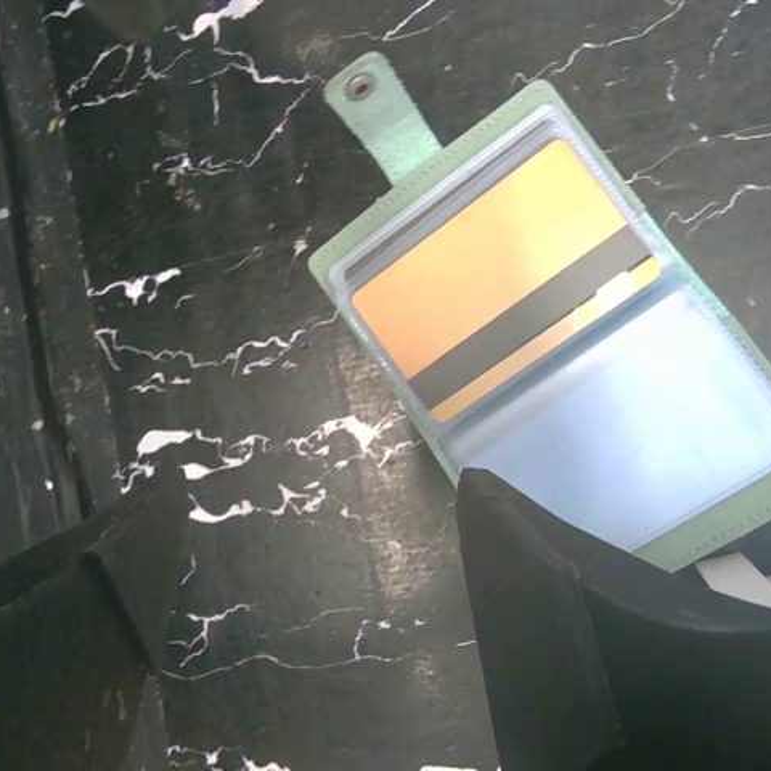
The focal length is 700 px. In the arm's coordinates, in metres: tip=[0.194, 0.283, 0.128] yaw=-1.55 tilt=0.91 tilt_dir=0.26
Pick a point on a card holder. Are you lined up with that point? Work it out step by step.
Card holder: pixel (582, 376)
Going straight down, the gripper lands at: (395, 440)
Error right in the picture ≈ 0.064 m
Error up in the picture ≈ 0.022 m
Picture right, in the arm's axes = (cos(yaw), sin(yaw)) = (cos(-1.55), sin(-1.55)) = (0.021, -1.000)
Picture up, in the arm's axes = (-sin(yaw), cos(yaw)) = (1.000, 0.021)
Move = error right × picture right + error up × picture up = 0.064 × (0.021, -1.000) + 0.022 × (1.000, 0.021) = (0.023, -0.064) m
Goal = tip + move = (0.194, 0.283) + (0.023, -0.064) = (0.217, 0.219) m
Length of the move = √(0.023² + (-0.064)²) = 0.068 m
Lined up (within 0.02 m)? 0.068 ≥ 0.02, so no
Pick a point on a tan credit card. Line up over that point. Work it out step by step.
Tan credit card: pixel (535, 261)
Going straight down, the gripper lands at: (395, 440)
Error right in the picture ≈ 0.050 m
Error up in the picture ≈ 0.059 m
Picture right, in the arm's axes = (cos(yaw), sin(yaw)) = (cos(-1.55), sin(-1.55)) = (0.021, -1.000)
Picture up, in the arm's axes = (-sin(yaw), cos(yaw)) = (1.000, 0.021)
Move = error right × picture right + error up × picture up = 0.050 × (0.021, -1.000) + 0.059 × (1.000, 0.021) = (0.060, -0.049) m
Goal = tip + move = (0.194, 0.283) + (0.060, -0.049) = (0.254, 0.234) m
Length of the move = √(0.060² + (-0.049)²) = 0.077 m
Already lined up (within 0.02 m)? 0.077 ≥ 0.02, so no
